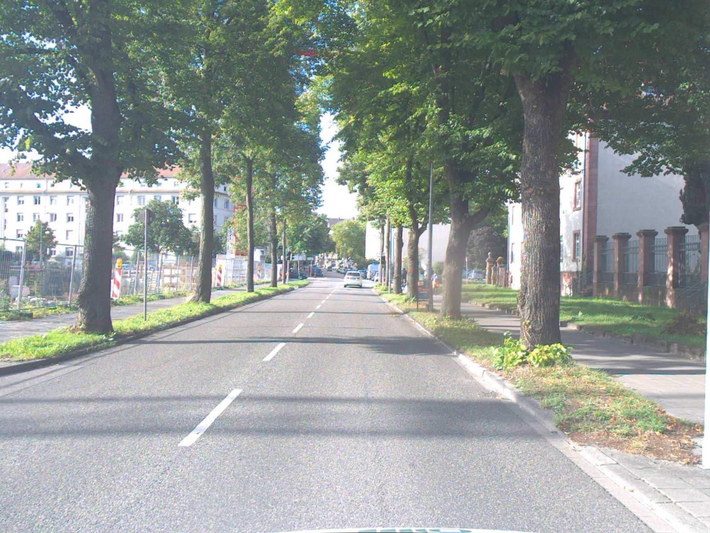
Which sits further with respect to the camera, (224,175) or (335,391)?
(224,175)

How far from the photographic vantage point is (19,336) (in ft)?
51.2

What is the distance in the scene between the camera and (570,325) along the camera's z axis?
20488mm

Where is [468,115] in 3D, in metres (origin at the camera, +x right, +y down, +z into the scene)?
(3.33, -4.22, 20.88)

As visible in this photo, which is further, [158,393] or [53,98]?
[53,98]

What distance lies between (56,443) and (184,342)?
9.71 m

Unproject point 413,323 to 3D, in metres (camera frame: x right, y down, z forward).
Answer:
(1.92, 1.77, 23.35)

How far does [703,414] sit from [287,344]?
30.1 ft

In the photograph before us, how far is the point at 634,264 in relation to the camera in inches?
1804

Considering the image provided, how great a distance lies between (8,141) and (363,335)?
900 cm

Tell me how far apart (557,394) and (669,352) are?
6448 millimetres

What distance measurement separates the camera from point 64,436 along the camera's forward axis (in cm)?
673

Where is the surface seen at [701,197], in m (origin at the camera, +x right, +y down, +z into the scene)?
(15.10, -2.85, 30.77)

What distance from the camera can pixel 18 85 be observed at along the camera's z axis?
1409 cm

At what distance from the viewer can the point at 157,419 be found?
7.50 m

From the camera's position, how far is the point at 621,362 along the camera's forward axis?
12330 millimetres

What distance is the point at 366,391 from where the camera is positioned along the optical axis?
30.9ft

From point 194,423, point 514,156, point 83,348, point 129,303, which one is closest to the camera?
point 194,423

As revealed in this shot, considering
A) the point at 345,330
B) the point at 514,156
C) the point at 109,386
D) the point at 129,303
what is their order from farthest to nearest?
the point at 129,303 > the point at 345,330 > the point at 514,156 > the point at 109,386

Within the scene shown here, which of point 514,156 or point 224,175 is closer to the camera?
point 514,156

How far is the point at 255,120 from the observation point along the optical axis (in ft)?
89.7

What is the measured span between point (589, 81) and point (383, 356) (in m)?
6.05

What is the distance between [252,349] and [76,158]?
5.10m
